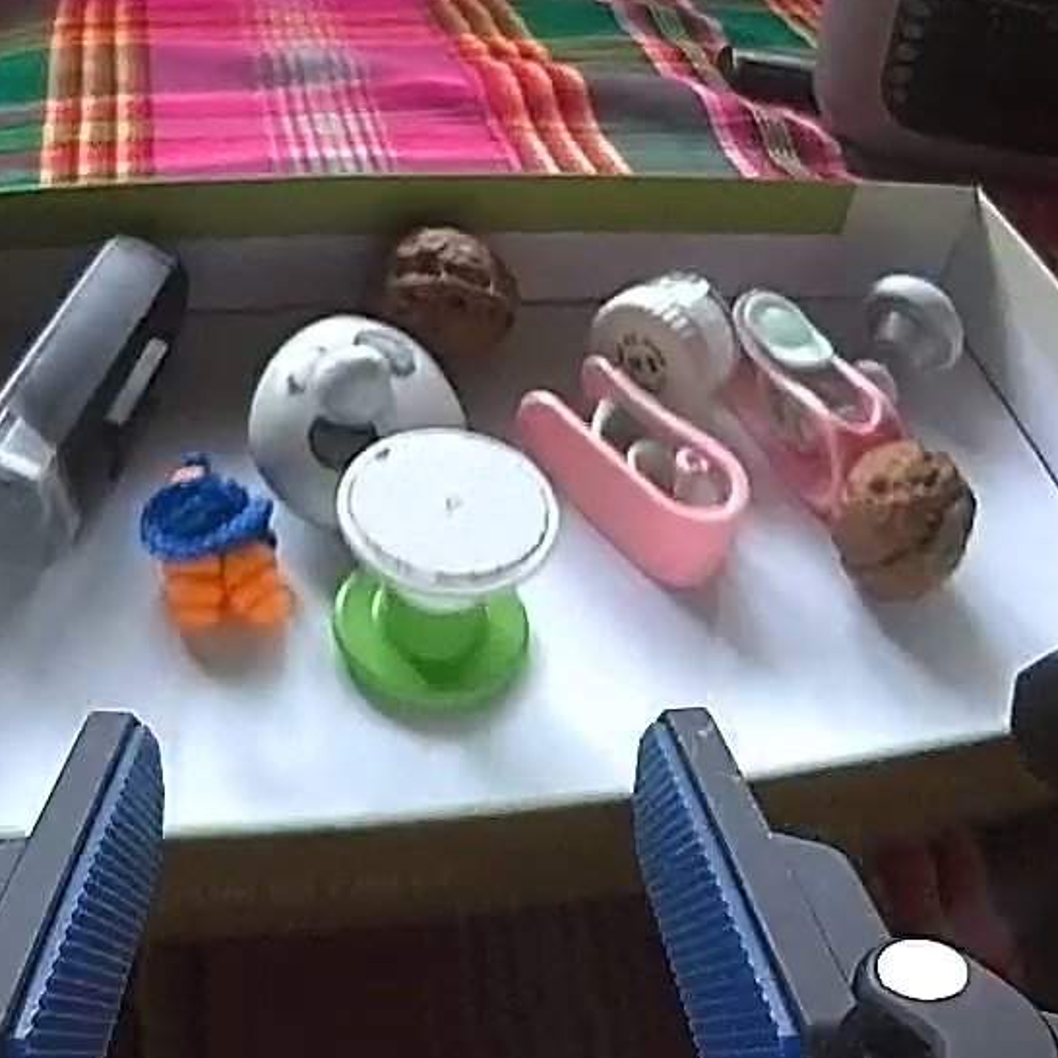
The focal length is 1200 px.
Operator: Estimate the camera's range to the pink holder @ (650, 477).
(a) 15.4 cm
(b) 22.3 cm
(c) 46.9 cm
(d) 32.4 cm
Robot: (b)
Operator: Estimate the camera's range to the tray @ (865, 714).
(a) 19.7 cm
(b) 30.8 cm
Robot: (a)
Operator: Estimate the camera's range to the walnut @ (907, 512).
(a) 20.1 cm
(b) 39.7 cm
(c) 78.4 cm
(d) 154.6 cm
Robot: (a)
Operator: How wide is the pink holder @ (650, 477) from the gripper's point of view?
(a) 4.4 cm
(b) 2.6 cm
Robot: (b)
